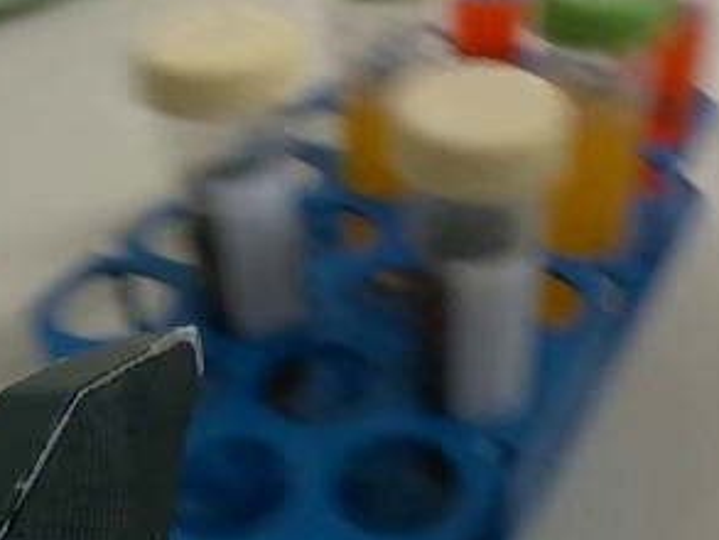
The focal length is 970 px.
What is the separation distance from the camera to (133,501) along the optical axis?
3.33 inches

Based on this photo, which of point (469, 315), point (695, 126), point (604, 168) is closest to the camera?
point (469, 315)

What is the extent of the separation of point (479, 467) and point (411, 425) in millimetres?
18

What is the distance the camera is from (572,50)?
235 mm

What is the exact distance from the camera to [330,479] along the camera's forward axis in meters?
0.208

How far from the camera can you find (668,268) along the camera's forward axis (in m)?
0.324

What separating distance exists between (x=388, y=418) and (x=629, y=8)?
0.111 metres

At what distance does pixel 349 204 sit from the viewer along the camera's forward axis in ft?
0.959

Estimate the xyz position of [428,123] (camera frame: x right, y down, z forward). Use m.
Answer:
(0.014, -0.028, 0.189)

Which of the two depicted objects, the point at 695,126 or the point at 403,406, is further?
the point at 695,126

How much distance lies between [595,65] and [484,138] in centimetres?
6.7

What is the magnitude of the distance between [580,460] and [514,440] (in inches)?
1.91

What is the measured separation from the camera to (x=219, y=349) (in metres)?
0.249

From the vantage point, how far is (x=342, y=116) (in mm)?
295

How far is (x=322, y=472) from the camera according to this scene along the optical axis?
0.209 meters

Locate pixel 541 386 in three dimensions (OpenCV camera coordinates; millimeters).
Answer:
(44, 28, 232)

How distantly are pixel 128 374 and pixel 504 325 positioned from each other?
0.440 feet

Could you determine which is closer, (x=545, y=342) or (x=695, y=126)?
(x=545, y=342)

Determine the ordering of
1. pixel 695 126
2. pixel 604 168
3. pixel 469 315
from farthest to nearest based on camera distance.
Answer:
pixel 695 126 → pixel 604 168 → pixel 469 315

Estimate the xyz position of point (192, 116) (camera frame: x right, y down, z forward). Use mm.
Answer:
(-36, -34, 220)

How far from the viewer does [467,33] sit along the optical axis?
0.335 meters

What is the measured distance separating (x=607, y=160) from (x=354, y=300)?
7.6 centimetres
